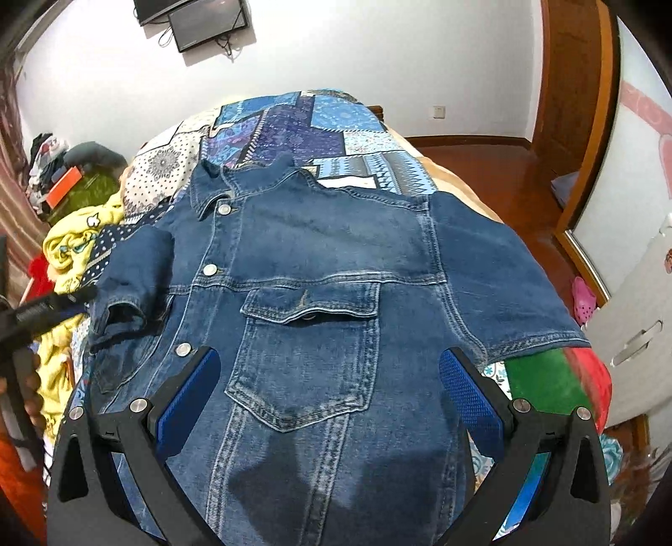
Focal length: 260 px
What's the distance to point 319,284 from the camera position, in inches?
About 9.8 in.

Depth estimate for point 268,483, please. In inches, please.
About 4.5 in.

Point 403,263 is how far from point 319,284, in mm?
About 85 mm.

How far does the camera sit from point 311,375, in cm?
About 18.7 cm.

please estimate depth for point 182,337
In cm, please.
About 23.2 cm.

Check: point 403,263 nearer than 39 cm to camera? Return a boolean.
True

